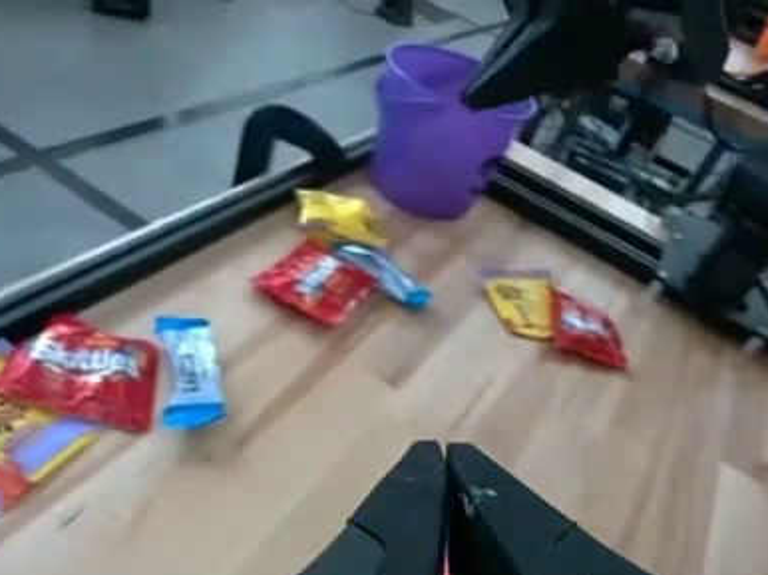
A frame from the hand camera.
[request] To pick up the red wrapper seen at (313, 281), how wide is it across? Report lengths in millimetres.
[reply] About 66mm across.
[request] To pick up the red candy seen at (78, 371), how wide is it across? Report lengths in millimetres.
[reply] About 73mm across.
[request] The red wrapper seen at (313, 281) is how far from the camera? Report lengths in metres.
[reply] Maybe 0.476m.
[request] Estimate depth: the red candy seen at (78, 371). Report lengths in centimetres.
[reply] 35.1cm or so.
